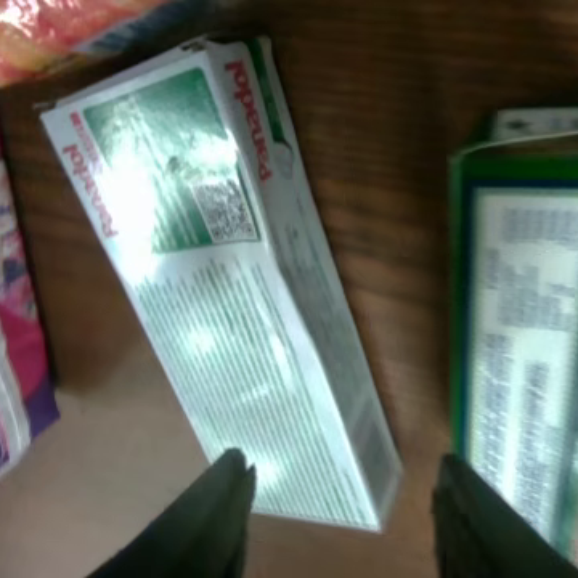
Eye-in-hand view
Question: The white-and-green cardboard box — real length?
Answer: 12cm

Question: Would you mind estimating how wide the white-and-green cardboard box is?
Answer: 5cm

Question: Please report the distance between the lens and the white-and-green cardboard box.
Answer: 11cm

